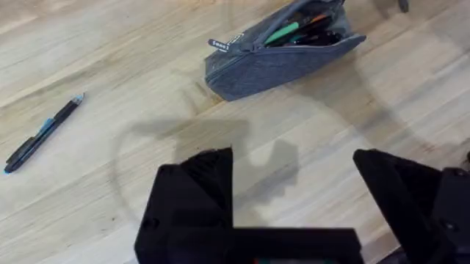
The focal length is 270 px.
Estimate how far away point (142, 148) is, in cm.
39.5
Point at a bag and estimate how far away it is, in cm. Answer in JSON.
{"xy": [252, 65], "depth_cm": 35.2}
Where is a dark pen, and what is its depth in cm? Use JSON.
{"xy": [26, 149], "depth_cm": 36.6}
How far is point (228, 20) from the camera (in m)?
0.421
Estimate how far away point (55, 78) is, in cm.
38.1
